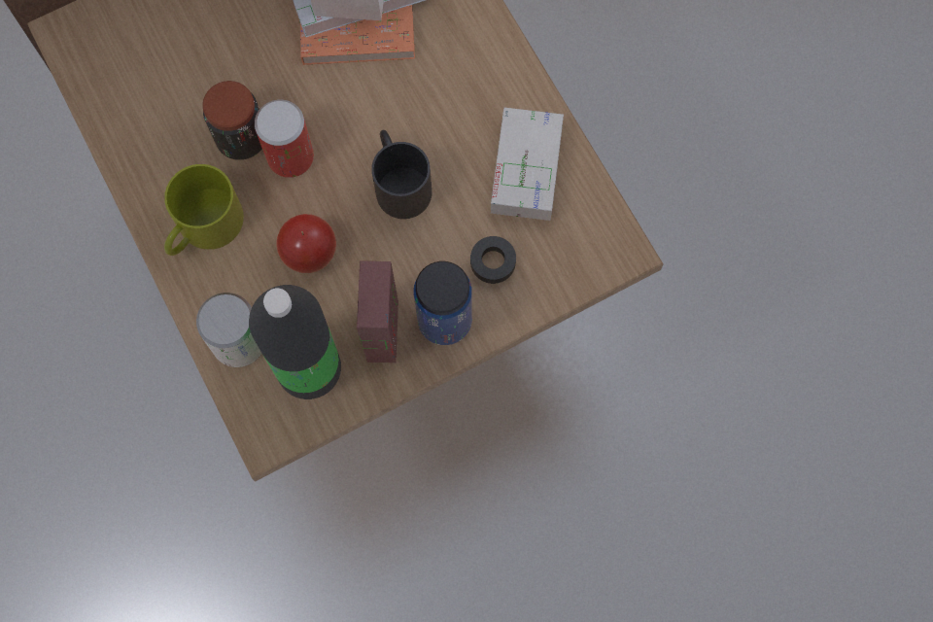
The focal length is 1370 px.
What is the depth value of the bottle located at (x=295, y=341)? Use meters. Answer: 1.60m
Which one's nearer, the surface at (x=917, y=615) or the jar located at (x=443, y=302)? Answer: The jar located at (x=443, y=302)
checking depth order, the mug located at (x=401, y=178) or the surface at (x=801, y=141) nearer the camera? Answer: The mug located at (x=401, y=178)
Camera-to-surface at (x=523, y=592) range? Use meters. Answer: 2.37m
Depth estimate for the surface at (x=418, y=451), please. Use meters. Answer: 2.44m
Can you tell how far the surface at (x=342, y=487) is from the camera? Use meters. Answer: 2.42m
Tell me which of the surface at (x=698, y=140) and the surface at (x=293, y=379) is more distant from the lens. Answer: The surface at (x=698, y=140)
